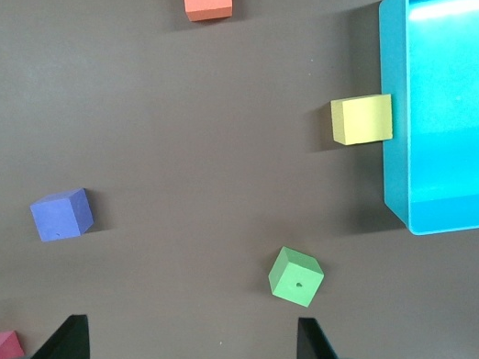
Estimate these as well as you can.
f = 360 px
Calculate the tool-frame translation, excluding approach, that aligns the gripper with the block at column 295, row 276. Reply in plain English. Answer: In the gripper's own frame, pointing the fingers straight at the block at column 295, row 276 calls for a shift of 128 millimeters right and 103 millimeters down.
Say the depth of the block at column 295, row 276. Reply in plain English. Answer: The camera is separated from the block at column 295, row 276 by 531 millimeters.
